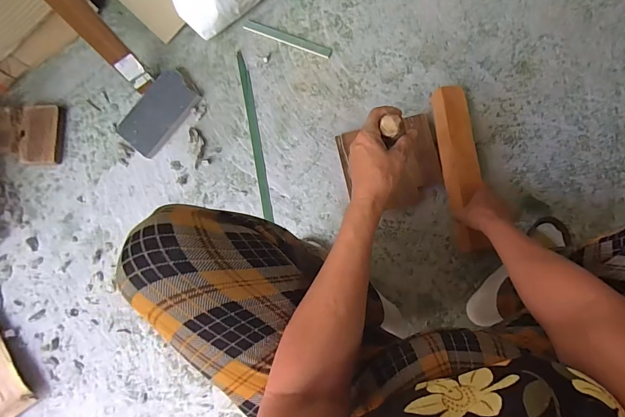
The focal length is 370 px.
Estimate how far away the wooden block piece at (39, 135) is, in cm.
76.9
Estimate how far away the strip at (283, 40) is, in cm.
77.1
